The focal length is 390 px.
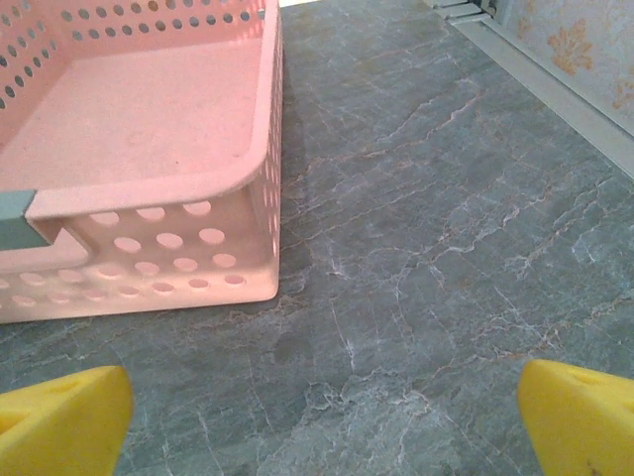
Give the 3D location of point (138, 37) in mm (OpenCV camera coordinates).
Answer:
(-161, -173, 337)

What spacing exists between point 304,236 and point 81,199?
0.110m

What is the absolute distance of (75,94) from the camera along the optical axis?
0.996 feet

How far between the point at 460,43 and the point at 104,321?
32.6 cm

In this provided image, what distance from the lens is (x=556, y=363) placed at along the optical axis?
0.086m

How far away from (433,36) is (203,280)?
0.295 metres

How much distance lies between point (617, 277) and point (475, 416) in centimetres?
9.5

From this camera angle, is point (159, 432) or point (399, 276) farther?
point (399, 276)

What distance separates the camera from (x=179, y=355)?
0.163 m

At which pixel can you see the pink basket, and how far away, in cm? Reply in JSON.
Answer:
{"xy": [149, 188], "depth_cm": 10.4}

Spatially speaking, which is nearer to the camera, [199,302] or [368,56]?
[199,302]

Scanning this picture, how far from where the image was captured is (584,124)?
10.87 inches

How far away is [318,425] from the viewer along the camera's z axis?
141mm

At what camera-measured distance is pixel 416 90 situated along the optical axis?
0.278 meters

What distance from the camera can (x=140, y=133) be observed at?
0.262 metres

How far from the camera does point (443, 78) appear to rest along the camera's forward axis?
286 mm

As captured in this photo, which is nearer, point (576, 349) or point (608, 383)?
point (608, 383)

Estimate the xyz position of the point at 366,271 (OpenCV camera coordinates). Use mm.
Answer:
(21, 17, 183)
